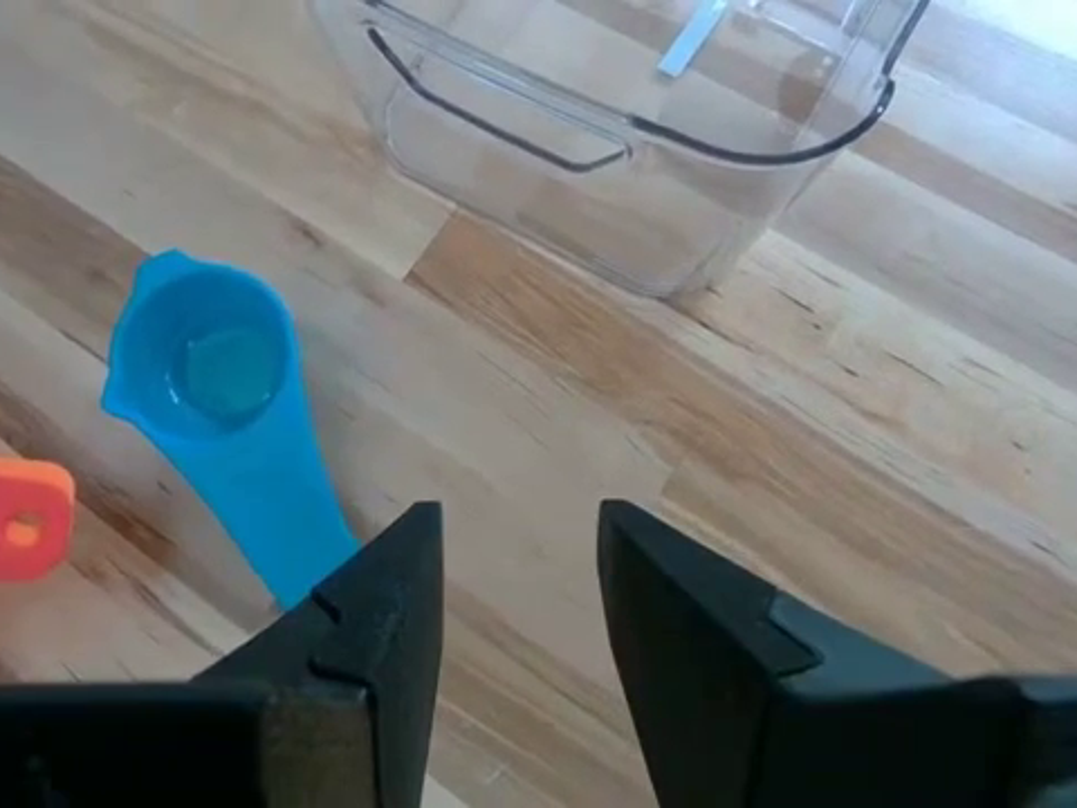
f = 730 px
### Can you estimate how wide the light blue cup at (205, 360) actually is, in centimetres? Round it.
5 centimetres

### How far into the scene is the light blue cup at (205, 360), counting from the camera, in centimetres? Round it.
26 centimetres

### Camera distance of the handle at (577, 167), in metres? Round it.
0.19 metres

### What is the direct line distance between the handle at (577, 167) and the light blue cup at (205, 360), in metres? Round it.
0.14 metres

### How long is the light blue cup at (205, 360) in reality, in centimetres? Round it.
10 centimetres

